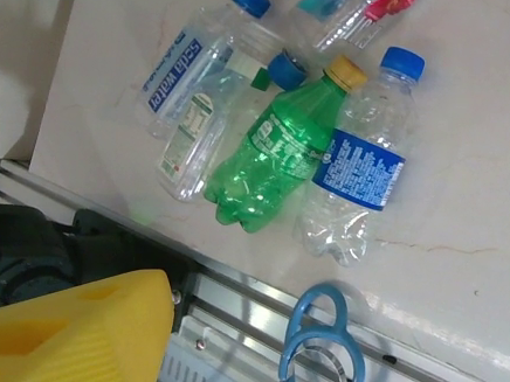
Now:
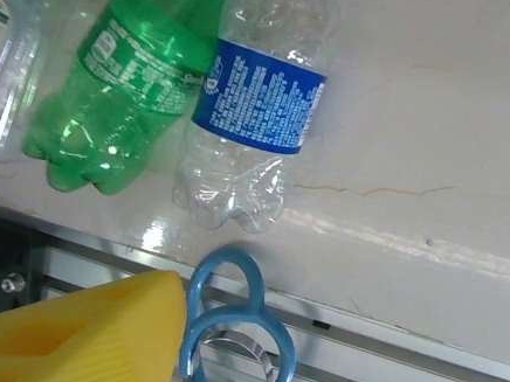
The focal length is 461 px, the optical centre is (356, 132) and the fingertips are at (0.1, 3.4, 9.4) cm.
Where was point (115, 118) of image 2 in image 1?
[263, 176]
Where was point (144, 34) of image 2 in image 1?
[289, 123]
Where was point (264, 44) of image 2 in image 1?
[363, 133]
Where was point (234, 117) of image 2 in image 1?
[339, 179]
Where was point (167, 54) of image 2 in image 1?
[301, 136]
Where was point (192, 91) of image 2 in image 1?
[314, 163]
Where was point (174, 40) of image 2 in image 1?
[306, 129]
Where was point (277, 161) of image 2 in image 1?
[365, 213]
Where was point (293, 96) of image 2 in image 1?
[378, 168]
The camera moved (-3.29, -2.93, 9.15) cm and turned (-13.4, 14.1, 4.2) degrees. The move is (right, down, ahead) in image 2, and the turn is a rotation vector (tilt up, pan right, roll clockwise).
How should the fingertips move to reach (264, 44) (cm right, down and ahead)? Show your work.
Same point in image 1: (363, 133)
Lens distortion: small, but the shift is too small to rely on once the turn is undone
Estimated depth ≈ 20.1 cm
Right of the camera = (x - centre x) · depth / focal length = (264 - 356) · 20.1 / 461 = -4.0 cm
Down from the camera = (y - centre y) · depth / focal length = (44 - 132) · 20.1 / 461 = -3.8 cm
From the fingertips = (right, down, depth) - fingertips = (-4.0, -3.8, 20.1) - (0.1, 3.4, 9.4) = (-4.1, -7.2, 10.7) cm
If I closed now, would that point be between the fingertips? no
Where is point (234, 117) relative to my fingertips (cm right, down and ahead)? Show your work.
Same point in image 1: (339, 179)
Lens distortion: small
Corrected for the turn = (339, 179) rotated by (13.4, -14.1, -4.2) degrees = (221, 75)
Parallax in y = 75 - 117 = -42 px
Pixels from centre = 75 - 132 = -57 px
Depth = (focal length · move down - pixels from centre · move ahead) / parallax = (461 · (-2.93) - (-57) · 9.15) / (-42) = (-1350.73 - (-521.55)) / (-42) = -829.18 / (-42) = 19.7 cm
Right of the camera = (x - centre x) · depth / focal length = (234 - 356) · 19.7 / 461 = -5.2 cm
Down from the camera = (y - centre y) · depth / focal length = (117 - 132) · 19.7 / 461 = -0.6 cm
From the fingertips = (right, down, depth) - fingertips = (-5.2, -0.6, 19.7) - (0.1, 3.4, 9.4) = (-5.3, -4.0, 10.3) cm
If I closed now, would that point be between the fingertips? no
